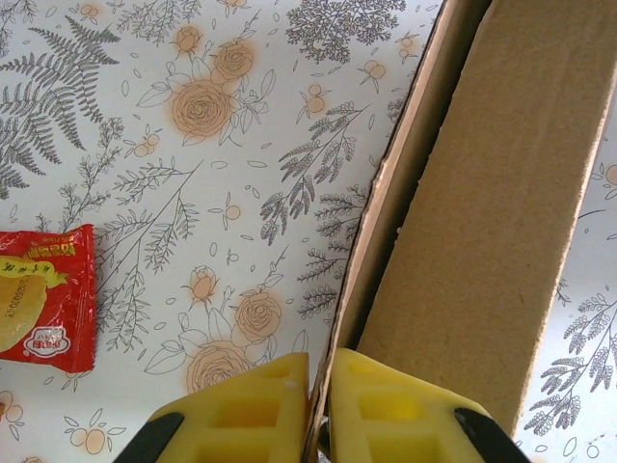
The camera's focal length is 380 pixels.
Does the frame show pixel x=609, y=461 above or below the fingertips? below
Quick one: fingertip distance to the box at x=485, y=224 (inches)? 2.3 in
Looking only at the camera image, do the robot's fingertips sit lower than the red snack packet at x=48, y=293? yes
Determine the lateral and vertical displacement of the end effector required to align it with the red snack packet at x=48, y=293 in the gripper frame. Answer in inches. left: 6.1 in; down: 2.1 in
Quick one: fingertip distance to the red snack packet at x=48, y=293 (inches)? 7.7 in
